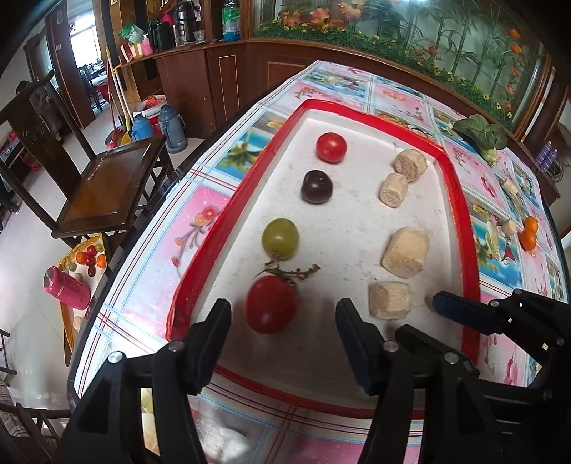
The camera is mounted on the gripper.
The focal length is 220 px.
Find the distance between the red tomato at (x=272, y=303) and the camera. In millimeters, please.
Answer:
114 mm
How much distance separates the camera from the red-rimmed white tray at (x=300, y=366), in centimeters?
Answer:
11.9 cm
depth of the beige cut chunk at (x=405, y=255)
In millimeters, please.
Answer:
132 mm
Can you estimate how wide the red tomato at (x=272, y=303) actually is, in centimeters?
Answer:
2.9 cm
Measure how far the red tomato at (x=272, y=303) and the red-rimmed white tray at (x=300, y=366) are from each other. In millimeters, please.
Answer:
46 mm
